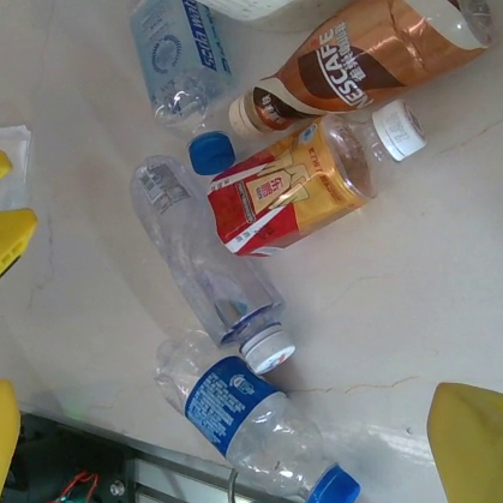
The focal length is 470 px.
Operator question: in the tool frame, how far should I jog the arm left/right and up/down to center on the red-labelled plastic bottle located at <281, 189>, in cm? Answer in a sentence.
Shift 3.4 cm right and 2.6 cm down.

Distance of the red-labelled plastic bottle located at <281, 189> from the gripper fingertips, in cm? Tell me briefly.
Roughly 19.3 cm.

